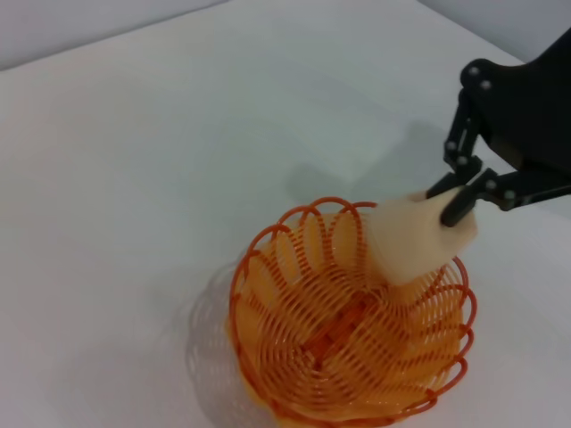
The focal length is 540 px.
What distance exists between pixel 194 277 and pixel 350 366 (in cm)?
11.1

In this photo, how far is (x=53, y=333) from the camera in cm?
29.2

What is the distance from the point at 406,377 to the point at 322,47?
1.380 ft

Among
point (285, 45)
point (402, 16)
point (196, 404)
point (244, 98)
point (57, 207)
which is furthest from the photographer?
point (402, 16)

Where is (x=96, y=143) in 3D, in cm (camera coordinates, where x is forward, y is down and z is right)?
(40.1, -5.4, -13.4)

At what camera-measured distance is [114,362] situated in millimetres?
291

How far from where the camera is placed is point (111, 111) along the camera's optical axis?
0.429 meters

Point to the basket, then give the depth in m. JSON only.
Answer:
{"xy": [339, 349], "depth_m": 0.328}

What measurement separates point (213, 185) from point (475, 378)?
8.94 inches

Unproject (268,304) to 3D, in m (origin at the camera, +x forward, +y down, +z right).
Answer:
(0.325, 0.053, -0.007)

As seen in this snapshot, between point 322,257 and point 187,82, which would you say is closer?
point 322,257

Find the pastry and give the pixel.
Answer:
(409, 242)

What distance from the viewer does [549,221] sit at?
1.724ft

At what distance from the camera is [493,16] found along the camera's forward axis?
80.7 cm

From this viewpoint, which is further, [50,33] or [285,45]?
[285,45]

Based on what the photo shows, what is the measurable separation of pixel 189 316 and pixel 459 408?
6.99 inches

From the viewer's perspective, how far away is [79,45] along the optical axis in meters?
0.479

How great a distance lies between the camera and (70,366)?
282mm

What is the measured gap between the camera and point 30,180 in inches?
14.05
